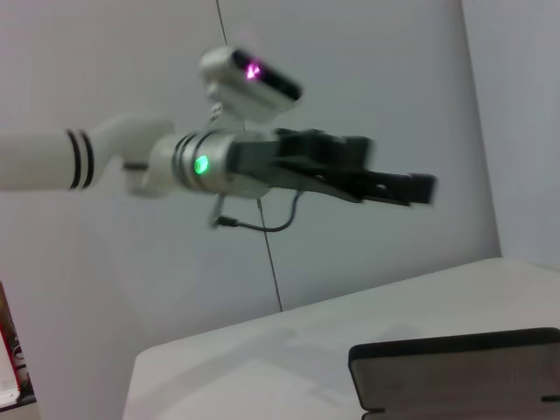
**Question:** Need depth of the point at (157,67) from the camera.
Options: 35.1 centimetres | 348.2 centimetres | 75.5 centimetres | 162.1 centimetres
**Answer:** 75.5 centimetres

**Question:** Less than 100 centimetres from the camera: is that where the point at (389,50) is?
Options: Yes | No
**Answer:** Yes

**Question:** Estimate how far from the lens the point at (187,292) is.
Options: 284.6 centimetres | 79.8 centimetres | 150.7 centimetres
**Answer:** 79.8 centimetres

**Question:** So how far away from us is the point at (56,247) in this picture?
Options: 39.2 centimetres | 76.0 centimetres
**Answer:** 76.0 centimetres

**Question:** Tell me how far into the scene the point at (113,276) sits, measured from the camera.
Options: 77.7 centimetres | 47.0 centimetres
**Answer:** 77.7 centimetres

**Question:** how far away is the point at (533,39) from the camera in this shot
Options: 68.3 centimetres | 33.3 centimetres
**Answer:** 68.3 centimetres

**Question:** Estimate how far from the lens the point at (10,19) is.
Options: 37.8 centimetres | 71.6 centimetres
**Answer:** 71.6 centimetres

